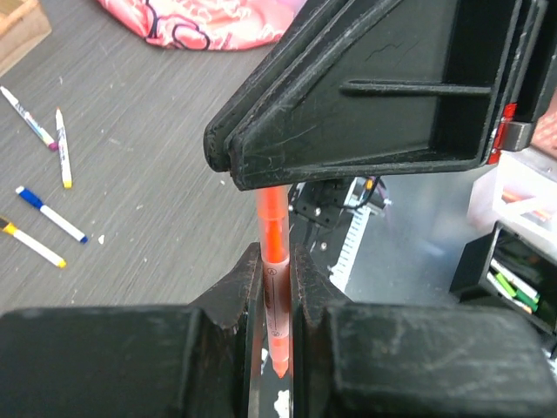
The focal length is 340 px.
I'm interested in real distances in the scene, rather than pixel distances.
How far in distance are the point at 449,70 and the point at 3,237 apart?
50.8 centimetres

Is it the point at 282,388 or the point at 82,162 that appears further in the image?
the point at 82,162

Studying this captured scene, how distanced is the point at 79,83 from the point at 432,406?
633 millimetres

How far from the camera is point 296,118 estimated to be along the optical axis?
79mm

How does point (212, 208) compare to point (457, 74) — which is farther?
point (212, 208)

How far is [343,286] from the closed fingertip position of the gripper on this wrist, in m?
0.377

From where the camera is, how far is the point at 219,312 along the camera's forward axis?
0.246 ft

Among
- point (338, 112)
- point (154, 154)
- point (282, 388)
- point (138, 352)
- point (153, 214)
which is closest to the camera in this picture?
point (138, 352)

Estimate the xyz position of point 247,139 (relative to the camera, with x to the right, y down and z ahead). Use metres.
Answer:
(-0.007, -0.016, 0.075)

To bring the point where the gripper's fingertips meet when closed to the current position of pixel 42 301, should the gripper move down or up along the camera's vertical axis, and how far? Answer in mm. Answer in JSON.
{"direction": "down", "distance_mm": 91}

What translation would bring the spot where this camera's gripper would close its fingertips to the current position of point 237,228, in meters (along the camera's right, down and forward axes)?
(-0.058, 0.009, 0.349)

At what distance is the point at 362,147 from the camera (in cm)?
9.4

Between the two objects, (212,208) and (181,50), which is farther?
(181,50)

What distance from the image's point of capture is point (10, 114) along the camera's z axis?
0.480m

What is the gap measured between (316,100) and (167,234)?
42.6 cm

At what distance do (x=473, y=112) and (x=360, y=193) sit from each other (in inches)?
19.10

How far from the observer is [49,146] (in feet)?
1.545

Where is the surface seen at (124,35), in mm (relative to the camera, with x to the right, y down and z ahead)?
(-268, -305, 587)

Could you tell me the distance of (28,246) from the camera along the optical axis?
0.419 m

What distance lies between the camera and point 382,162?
9.7 cm

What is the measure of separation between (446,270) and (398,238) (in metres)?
0.097

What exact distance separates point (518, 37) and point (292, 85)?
63 mm

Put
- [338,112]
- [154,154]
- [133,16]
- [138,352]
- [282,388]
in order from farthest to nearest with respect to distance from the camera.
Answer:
[133,16] → [154,154] → [282,388] → [338,112] → [138,352]

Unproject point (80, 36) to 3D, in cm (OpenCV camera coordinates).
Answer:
(-33.1, -29.1, 56.3)

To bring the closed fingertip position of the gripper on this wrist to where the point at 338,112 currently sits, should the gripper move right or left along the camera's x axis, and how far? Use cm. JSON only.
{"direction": "right", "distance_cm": 1.7}

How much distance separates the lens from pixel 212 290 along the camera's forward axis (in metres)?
0.091

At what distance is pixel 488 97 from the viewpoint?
0.094 m
